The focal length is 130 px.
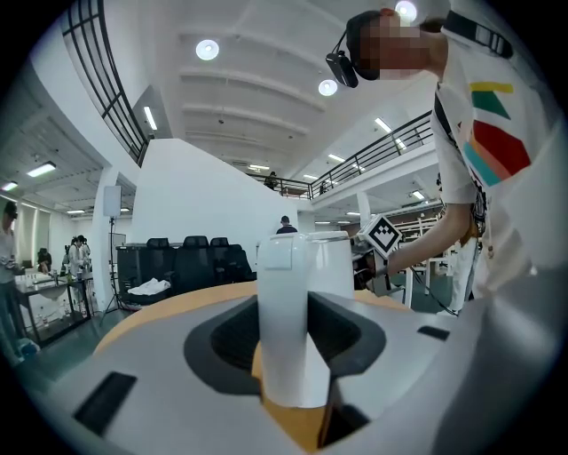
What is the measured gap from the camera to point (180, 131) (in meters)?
4.022

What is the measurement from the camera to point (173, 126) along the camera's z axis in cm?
334.7

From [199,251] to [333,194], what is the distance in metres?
4.839

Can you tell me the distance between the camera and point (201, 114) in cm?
402.3

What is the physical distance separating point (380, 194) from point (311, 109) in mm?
4460

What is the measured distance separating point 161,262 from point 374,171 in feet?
17.181

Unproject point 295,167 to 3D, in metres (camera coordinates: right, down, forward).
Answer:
(0.807, -3.739, 7.772)

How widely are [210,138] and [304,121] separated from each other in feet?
14.906

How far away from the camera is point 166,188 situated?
2.386 meters

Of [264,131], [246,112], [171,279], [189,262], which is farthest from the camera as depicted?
[264,131]

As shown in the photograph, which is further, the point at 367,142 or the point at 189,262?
the point at 367,142

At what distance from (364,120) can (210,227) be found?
20.423 feet

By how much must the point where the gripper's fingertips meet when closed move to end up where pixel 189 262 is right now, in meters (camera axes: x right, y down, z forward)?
(-1.285, 0.421, 1.496)

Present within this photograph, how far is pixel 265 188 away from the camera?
355.7 centimetres

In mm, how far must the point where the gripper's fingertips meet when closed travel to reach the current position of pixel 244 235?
3159

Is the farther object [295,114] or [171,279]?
[295,114]

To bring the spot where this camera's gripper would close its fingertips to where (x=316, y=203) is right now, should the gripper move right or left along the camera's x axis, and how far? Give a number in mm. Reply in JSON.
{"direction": "right", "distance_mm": 1574}

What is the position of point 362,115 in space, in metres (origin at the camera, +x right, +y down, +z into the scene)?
(2.927, -4.087, 3.561)

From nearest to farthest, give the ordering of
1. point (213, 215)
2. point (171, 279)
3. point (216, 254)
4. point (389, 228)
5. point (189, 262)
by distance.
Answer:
point (389, 228), point (171, 279), point (189, 262), point (216, 254), point (213, 215)

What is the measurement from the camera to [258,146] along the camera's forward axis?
6.505 meters

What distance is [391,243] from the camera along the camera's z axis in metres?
0.212

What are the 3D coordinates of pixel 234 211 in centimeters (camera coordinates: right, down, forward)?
(-113.3, -41.5, 309.6)

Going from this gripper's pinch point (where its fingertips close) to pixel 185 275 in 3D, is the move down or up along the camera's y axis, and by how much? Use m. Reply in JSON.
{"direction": "down", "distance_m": 0.586}

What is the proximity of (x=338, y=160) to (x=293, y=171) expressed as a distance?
284.5 cm

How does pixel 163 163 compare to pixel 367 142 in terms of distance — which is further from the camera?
pixel 367 142

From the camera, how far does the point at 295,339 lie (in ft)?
0.321

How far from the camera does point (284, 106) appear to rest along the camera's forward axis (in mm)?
4327
